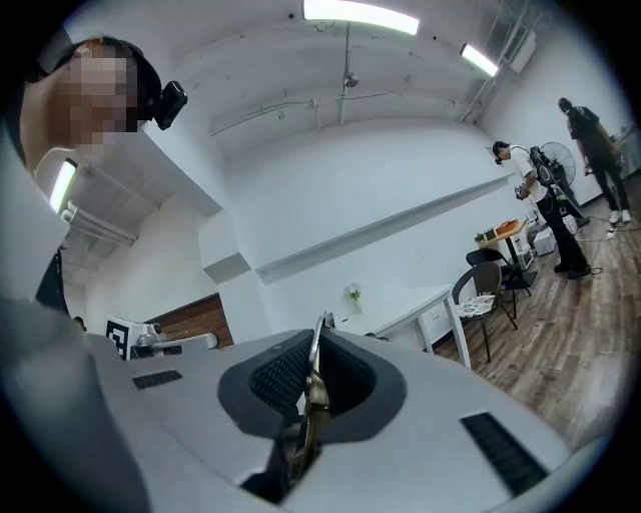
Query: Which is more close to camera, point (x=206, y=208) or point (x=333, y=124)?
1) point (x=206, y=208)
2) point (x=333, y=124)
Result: 1
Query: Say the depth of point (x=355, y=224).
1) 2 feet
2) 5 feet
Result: 2
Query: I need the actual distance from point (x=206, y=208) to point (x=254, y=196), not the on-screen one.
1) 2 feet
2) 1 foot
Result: 1
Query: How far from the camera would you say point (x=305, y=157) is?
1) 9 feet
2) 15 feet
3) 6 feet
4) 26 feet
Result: 3
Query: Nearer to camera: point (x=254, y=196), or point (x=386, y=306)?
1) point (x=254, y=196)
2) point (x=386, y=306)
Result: 2
